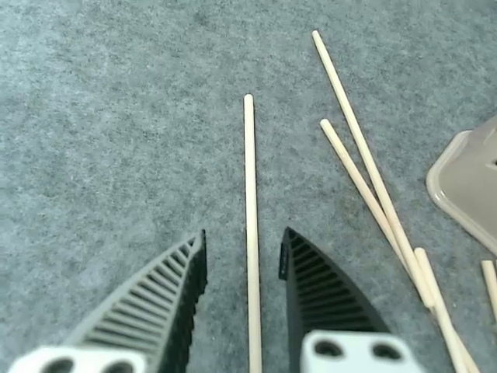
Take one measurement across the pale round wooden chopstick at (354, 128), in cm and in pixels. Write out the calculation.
Actual span ≈ 19.4 cm
Endpoints: (313, 31), (430, 308)
Apparent span = √((430 − 313)² + (308 − 31)²) = 301 px
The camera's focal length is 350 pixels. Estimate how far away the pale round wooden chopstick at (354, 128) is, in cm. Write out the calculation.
Distance from the camera = focal length × actual span / apparent span = 350 × 19.4 / 301 = 22.6 cm
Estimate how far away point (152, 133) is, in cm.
20.2
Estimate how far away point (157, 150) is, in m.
0.20
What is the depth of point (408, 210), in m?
0.21
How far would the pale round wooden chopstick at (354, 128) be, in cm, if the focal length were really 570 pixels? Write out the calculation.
Distance from the camera = focal length × actual span / apparent span = 570 × 19.4 / 301 = 36.7 cm
